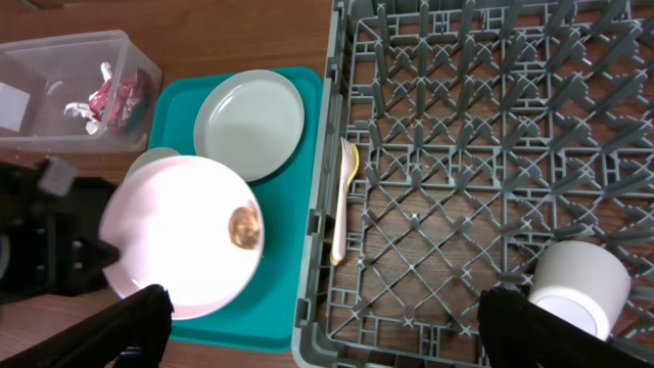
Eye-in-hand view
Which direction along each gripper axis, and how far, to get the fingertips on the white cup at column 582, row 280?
Move the gripper 217 millimetres right, 119 millimetres down and 147 millimetres forward.
